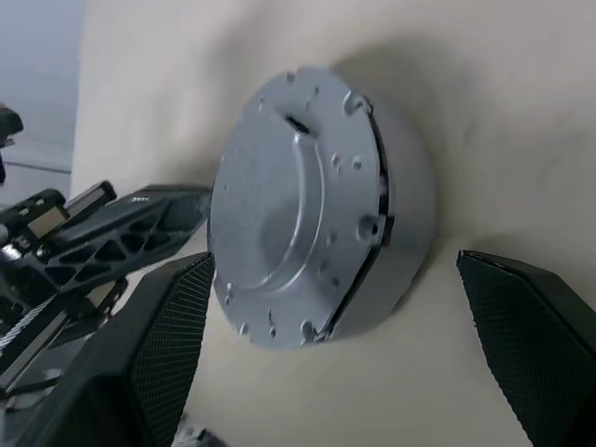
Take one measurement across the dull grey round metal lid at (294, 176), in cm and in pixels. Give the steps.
Physical span: about 8.3 cm
Edge pixels: (288, 346), (299, 70)
Span in the image = sqrt((299 - 288)^2 + (346 - 70)^2) = 276 px
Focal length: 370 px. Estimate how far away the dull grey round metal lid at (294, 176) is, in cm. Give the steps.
Depth = focal length * physical span / span in the image = 370 * 8.3 / 276 = 11.1 cm
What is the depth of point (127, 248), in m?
0.151
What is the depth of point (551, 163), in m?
0.092
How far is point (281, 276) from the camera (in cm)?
10.9
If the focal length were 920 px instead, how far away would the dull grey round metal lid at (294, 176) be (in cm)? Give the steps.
Depth = focal length * physical span / span in the image = 920 * 8.3 / 276 = 27.7 cm
